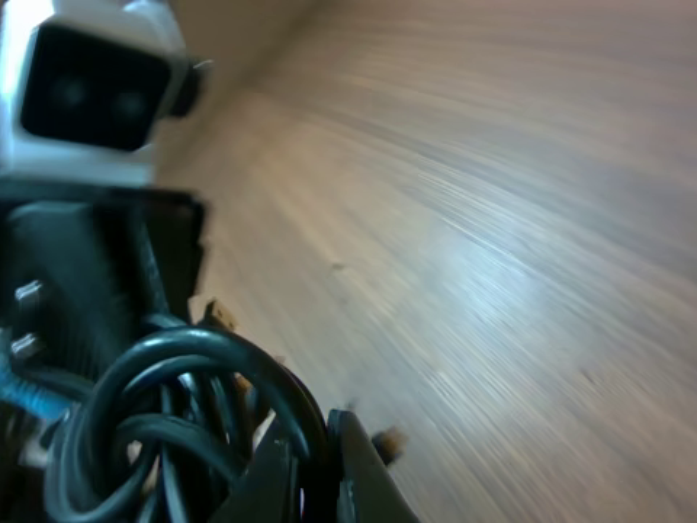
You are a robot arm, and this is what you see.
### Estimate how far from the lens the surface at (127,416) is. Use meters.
approximately 0.110 m

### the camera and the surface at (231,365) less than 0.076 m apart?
no

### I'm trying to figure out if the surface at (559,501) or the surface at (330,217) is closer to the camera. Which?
the surface at (559,501)

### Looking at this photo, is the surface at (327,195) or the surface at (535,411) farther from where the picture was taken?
the surface at (327,195)

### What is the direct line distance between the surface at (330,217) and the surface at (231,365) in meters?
approximately 0.413 m

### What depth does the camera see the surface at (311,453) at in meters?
approximately 0.079 m

